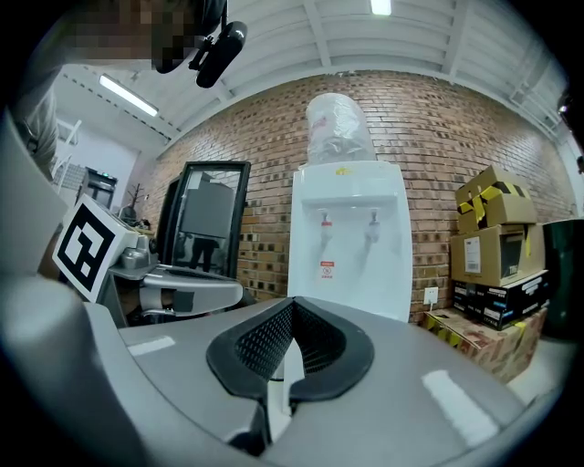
- 3D dist point (359, 223) to the dispenser located at (351, 246): 0.062 metres.
- 3D dist point (211, 173) to point (297, 111): 0.935 metres.
- 3D dist point (281, 286) to point (243, 142): 1.259 metres.
- 3D dist point (396, 303) to point (252, 142): 1.384 metres.
- depth difference (point (211, 173) farther than the dispenser located at (351, 246)): 0.292 metres.
- less depth (point (281, 286) vs point (297, 111)): Point (281, 286).
- sensor-to-point (252, 142) distance: 1.063 metres.
